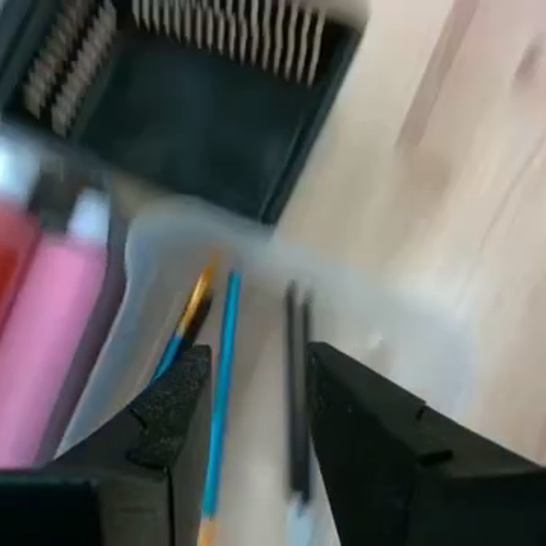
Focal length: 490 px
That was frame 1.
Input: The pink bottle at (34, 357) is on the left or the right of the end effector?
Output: left
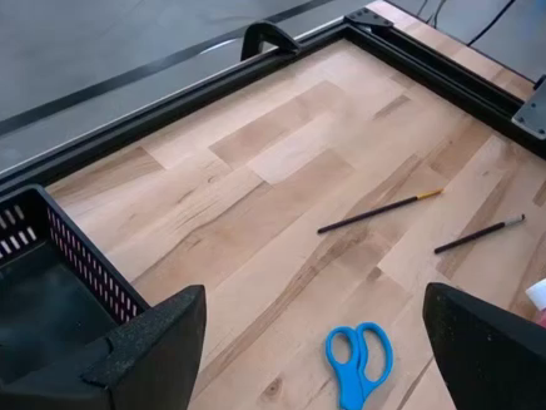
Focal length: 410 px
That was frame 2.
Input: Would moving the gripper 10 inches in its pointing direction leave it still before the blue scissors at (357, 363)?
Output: no
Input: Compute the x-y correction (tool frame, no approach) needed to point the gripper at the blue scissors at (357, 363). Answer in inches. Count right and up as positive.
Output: 2.0, -6.1
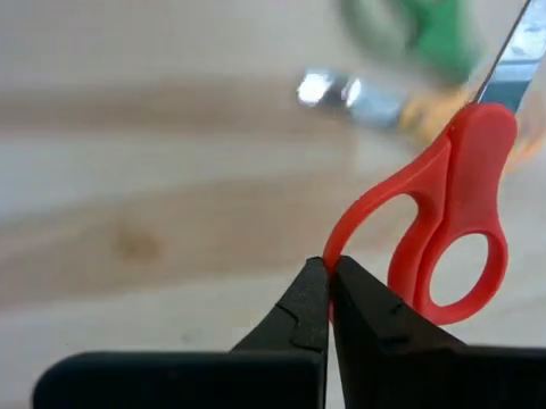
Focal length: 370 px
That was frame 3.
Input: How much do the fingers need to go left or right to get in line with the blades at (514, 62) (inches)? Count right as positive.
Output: 4.0
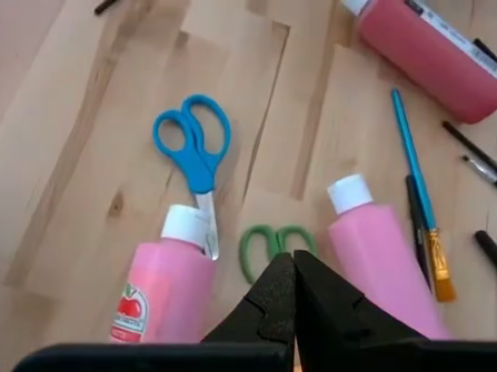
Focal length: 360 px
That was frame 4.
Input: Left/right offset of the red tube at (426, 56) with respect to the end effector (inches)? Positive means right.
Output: 5.2
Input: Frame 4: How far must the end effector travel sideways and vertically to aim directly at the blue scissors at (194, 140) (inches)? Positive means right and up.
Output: -2.2, 0.3
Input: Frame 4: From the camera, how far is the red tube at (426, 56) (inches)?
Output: 11.8
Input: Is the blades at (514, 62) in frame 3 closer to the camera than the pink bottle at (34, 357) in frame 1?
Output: yes
